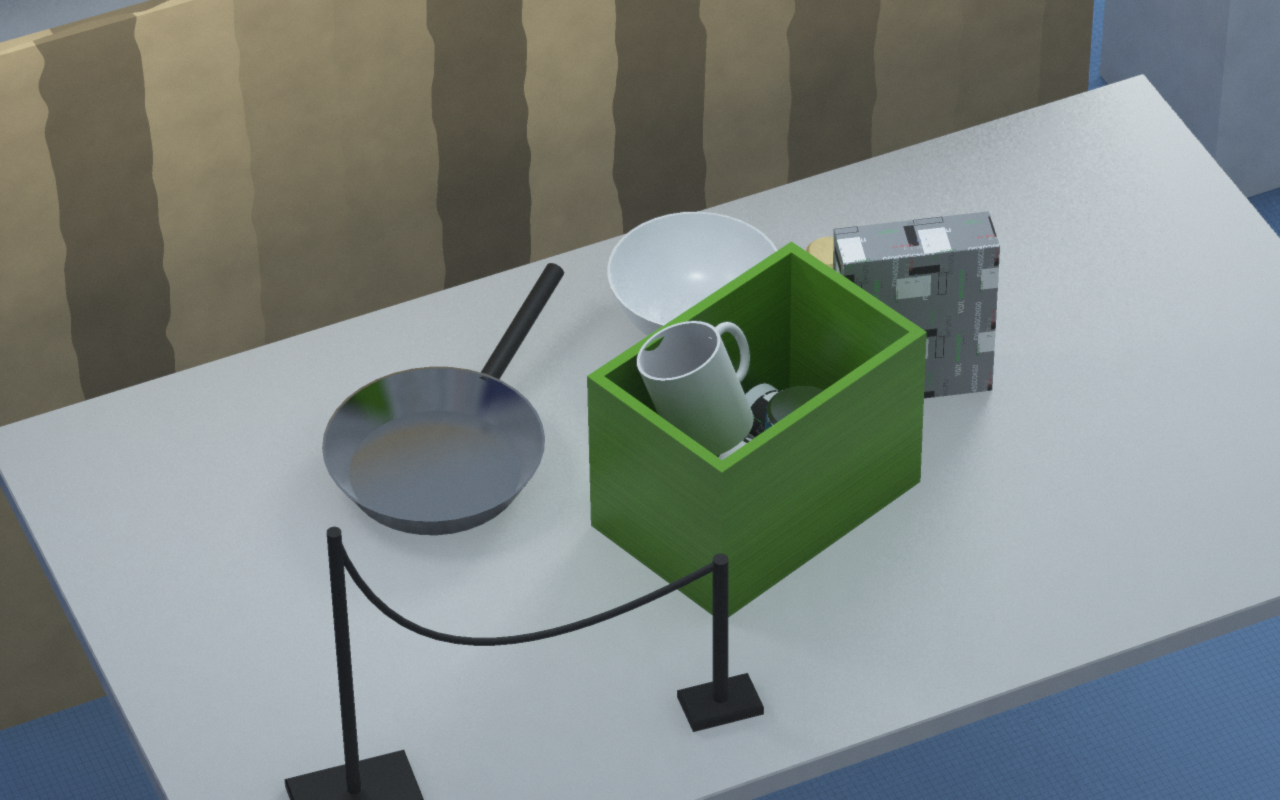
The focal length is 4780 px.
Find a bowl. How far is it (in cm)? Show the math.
Position in the image: (680, 264)
Opposite edges: (615, 299), (736, 219)
Size in the image = √((736 - 615)² + (299 - 219)²) = 145 px
Actual size ≈ 16.8 cm
Depth = focal length · actual size / size in the image = 4780 · 16.8 / 145 = 553.8 cm
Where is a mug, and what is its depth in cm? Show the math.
Position in the image: (699, 383)
Opposite edges: (678, 323), (732, 447)
Size in the image = √((732 - 678)² + (447 - 323)²) = 135 px
Actual size ≈ 14.2 cm
Depth = focal length · actual size / size in the image = 4780 · 14.2 / 135 = 502.8 cm
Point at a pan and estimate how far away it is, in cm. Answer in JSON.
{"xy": [441, 438], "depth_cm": 520.5}
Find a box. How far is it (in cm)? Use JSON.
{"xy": [934, 289], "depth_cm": 513.6}
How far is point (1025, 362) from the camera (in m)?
5.288
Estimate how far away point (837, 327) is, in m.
5.101
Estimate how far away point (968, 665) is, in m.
4.956
